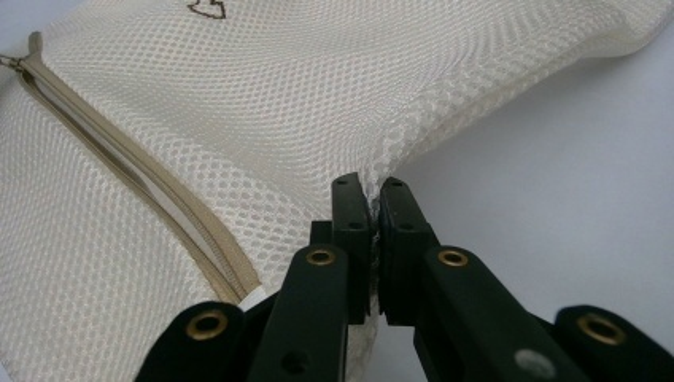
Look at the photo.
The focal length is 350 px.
1. At which pixel can you see the zipper, and how far away, in inches?
[120, 152], 7.1 inches
2. distance camera the point at [221, 220]
Use inches.
5.0 inches
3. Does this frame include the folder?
No
